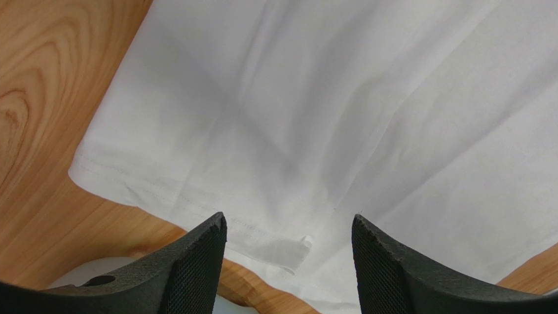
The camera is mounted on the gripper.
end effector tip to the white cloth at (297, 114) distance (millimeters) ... 71
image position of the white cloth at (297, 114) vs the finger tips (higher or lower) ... higher
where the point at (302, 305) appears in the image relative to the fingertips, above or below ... below
